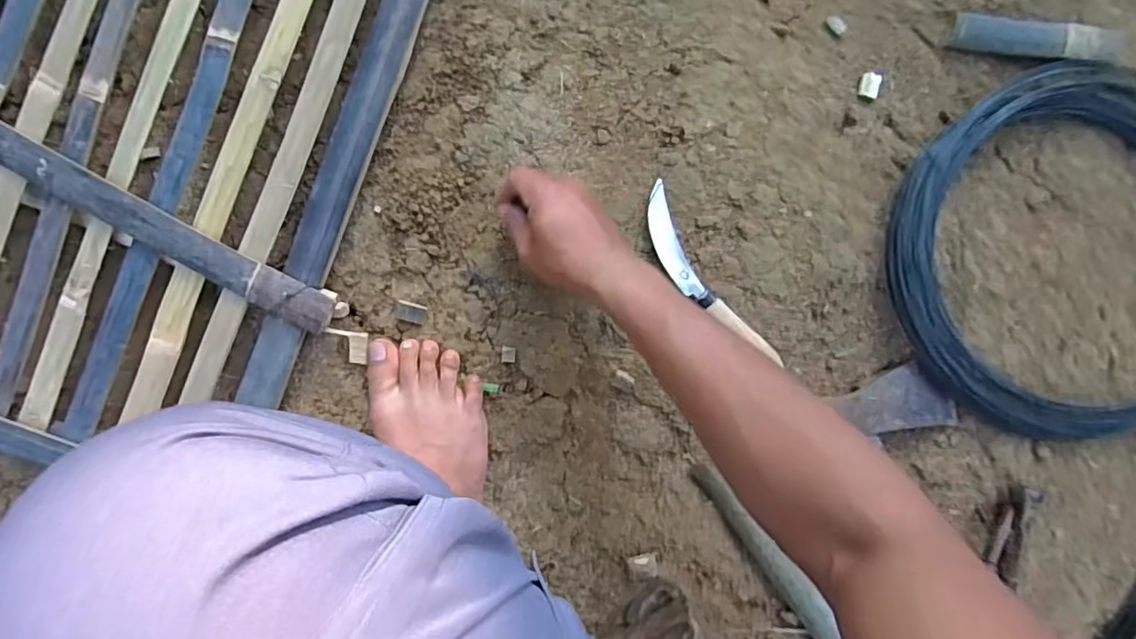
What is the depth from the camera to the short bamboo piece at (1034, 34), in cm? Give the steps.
Edges: (949, 31), (1121, 49)
Actual span parallel to the image plane ≈ 16.2 cm
Span in the image = √((1121 − 949)² + (49 − 31)²) = 173 px
Focal length ≈ 610 px
Distance from the camera = focal length × actual span / span in the image = 610 × 16.2 / 173 = 57.1 cm
